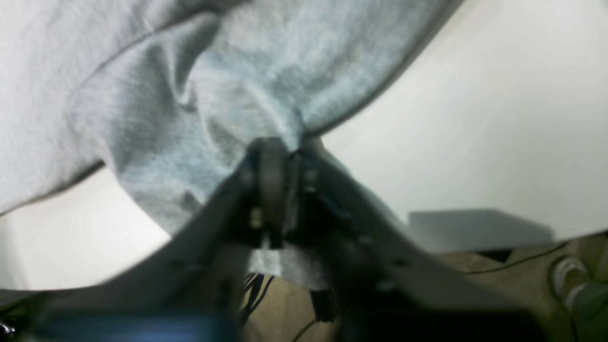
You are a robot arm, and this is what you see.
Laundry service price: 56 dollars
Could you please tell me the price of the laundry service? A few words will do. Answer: 56 dollars
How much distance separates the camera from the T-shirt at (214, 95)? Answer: The depth is 11.0 cm.
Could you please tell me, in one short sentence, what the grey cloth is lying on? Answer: The grey cloth is lying on a white table.
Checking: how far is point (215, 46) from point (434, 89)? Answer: Just about 9.1 cm.
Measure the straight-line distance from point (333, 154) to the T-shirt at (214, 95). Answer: 5.6 cm or so.
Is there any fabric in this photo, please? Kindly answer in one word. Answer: Yes
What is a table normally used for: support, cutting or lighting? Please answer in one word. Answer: Support
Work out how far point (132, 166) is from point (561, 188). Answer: Roughly 17.4 cm in a straight line.
